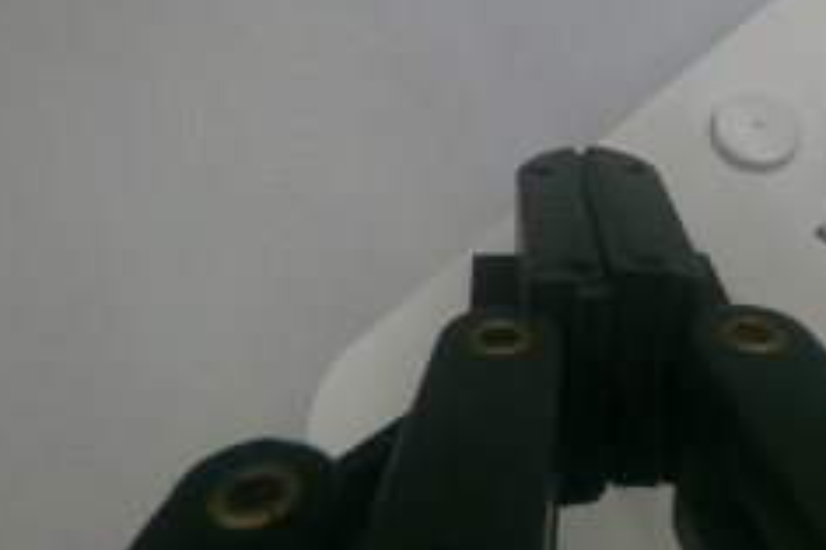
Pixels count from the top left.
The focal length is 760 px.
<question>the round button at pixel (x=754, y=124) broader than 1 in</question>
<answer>no</answer>
